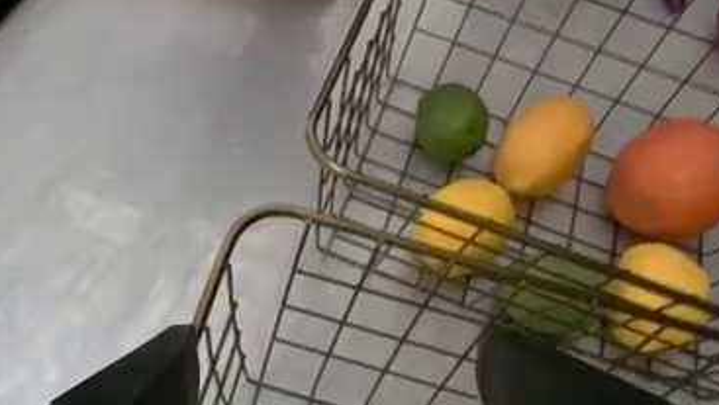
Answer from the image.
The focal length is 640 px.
Prompt: Is the surface at (2, 134) less than 0.9 m away from where the picture was taken?
Response: yes

Prompt: Give me the range from the camera to the surface at (498, 335). No need to be exact.
Response: about 0.10 m

Prompt: Guess how far the surface at (500, 4) is from the lens. No need to be exact.
Response: about 0.54 m

Prompt: What is the depth value of the surface at (175, 159)? No need to be exact.
Response: about 0.39 m

Prompt: What distance separates the surface at (708, 130) from the camera? No need to be exact.
Response: about 0.41 m

Prompt: The surface at (138, 38) — depth? No need to be exact.
Response: about 0.44 m

